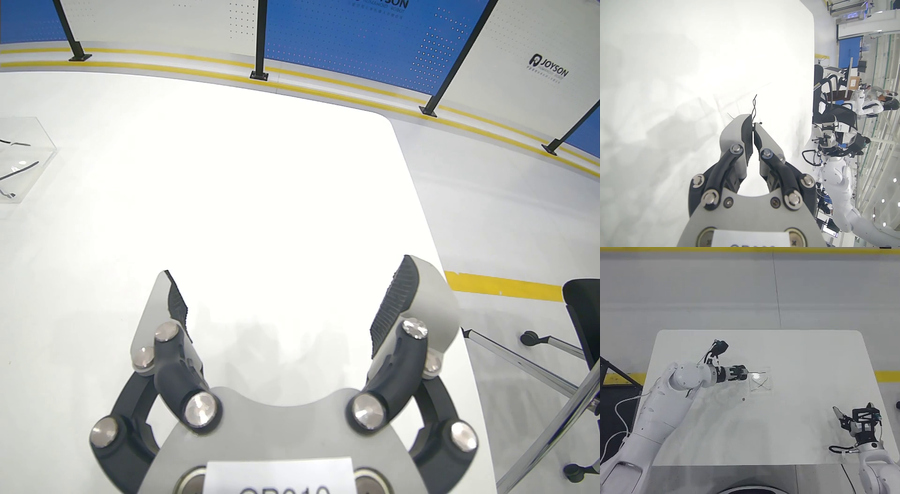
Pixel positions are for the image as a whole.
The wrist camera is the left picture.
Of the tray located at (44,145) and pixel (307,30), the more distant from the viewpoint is pixel (307,30).
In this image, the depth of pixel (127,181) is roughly 25.0cm.
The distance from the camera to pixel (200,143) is 30.0cm.
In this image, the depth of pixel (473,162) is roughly 165.8cm.
